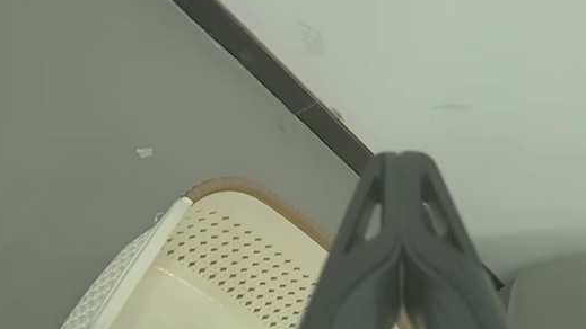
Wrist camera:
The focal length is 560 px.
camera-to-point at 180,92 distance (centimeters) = 60.4
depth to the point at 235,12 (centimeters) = 65.1
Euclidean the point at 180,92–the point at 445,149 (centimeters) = 32.8
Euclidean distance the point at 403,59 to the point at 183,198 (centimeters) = 31.0
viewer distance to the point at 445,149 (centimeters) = 69.6
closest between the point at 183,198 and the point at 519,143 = point at 183,198
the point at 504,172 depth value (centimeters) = 69.5
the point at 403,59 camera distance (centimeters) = 61.6
